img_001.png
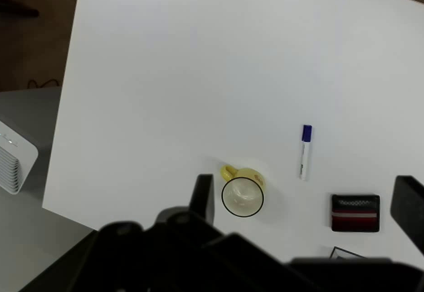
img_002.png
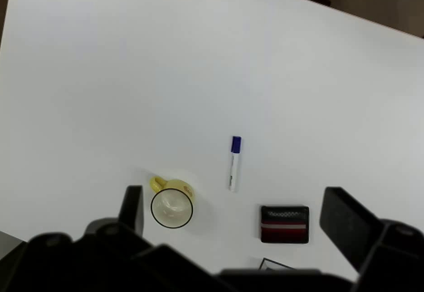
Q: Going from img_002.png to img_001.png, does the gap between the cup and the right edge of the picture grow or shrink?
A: shrink
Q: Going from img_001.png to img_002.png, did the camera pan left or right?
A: right
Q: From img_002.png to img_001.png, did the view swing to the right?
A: no
